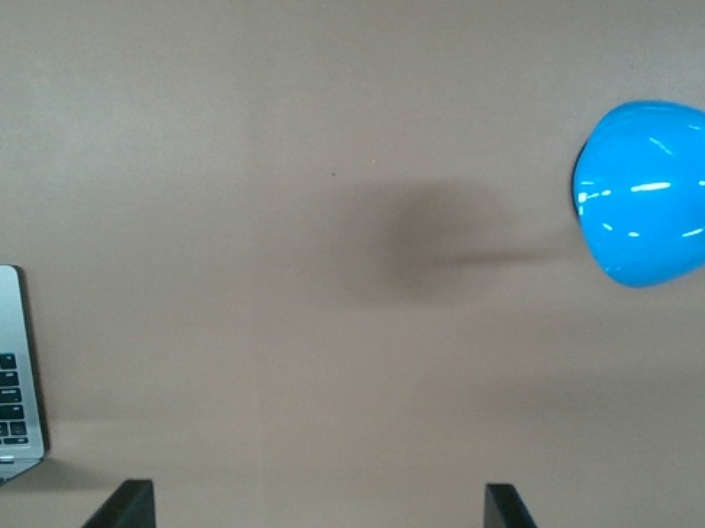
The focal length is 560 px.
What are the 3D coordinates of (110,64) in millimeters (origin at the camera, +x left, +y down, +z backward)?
(234, -193, -555)

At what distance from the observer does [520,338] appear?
1.917ft

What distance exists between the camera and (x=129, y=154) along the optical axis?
56.5 centimetres

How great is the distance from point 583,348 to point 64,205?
0.56 metres

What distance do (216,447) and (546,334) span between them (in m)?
0.37

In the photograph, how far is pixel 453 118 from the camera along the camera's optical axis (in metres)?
0.56

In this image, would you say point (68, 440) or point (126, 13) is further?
point (68, 440)

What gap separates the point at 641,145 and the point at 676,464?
43.6cm

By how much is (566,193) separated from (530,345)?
16.1 cm

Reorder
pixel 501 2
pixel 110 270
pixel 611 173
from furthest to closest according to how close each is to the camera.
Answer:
1. pixel 110 270
2. pixel 501 2
3. pixel 611 173

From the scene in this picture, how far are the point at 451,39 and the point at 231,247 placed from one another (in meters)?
0.30

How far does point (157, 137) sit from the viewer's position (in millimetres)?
563

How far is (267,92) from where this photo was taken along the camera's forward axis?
55.7 centimetres

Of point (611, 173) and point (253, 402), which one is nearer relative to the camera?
point (611, 173)

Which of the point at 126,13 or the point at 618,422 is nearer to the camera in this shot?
the point at 126,13

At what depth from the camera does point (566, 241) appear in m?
0.57

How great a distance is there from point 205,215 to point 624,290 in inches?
17.26

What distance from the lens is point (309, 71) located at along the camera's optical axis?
0.55 meters

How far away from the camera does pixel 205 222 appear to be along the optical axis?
57.3 cm

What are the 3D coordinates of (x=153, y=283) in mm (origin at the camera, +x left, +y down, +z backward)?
(205, 21, -581)

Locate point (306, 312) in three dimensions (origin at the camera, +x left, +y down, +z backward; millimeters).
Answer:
(47, 51, -583)

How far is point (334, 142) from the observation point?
1.844ft

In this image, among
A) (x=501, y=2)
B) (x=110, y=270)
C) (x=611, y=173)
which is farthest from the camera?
(x=110, y=270)
